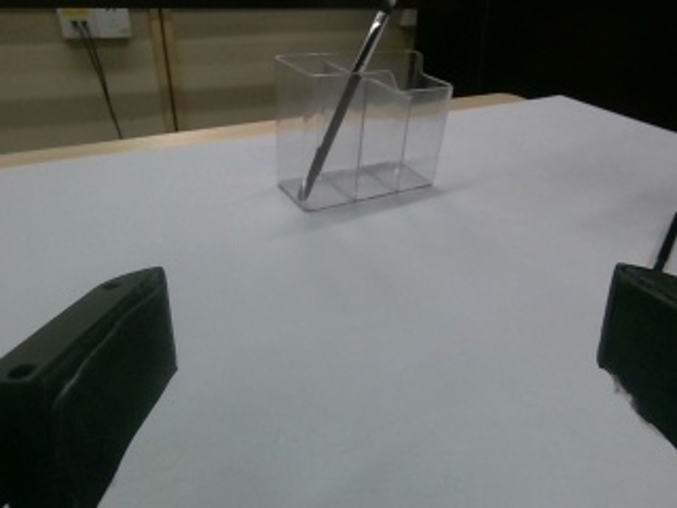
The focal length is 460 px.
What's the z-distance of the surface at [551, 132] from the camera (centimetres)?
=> 54.5 cm
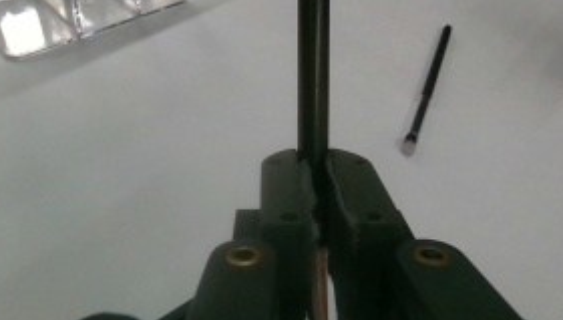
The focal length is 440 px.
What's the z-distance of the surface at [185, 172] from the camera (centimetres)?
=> 21.9 cm
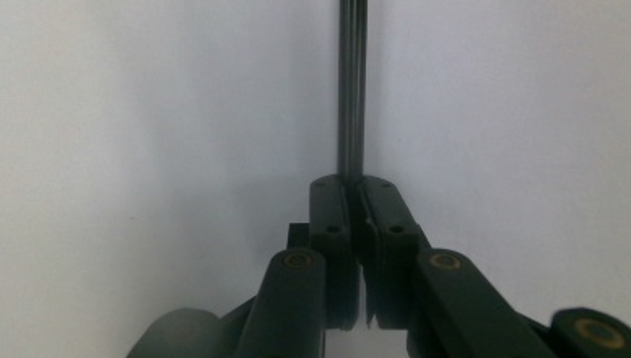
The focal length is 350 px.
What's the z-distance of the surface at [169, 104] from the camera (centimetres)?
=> 11.0 cm
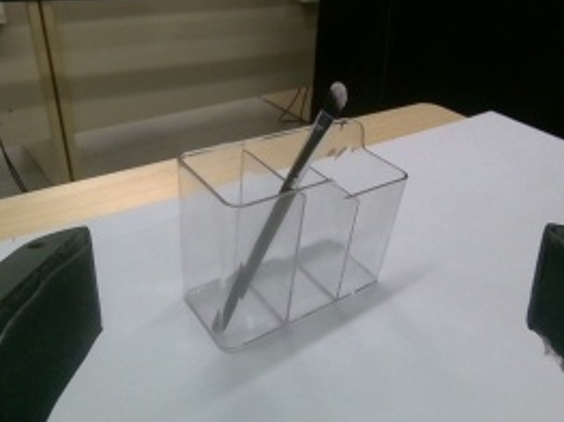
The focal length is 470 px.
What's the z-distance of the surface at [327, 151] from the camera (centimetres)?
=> 30.8 cm
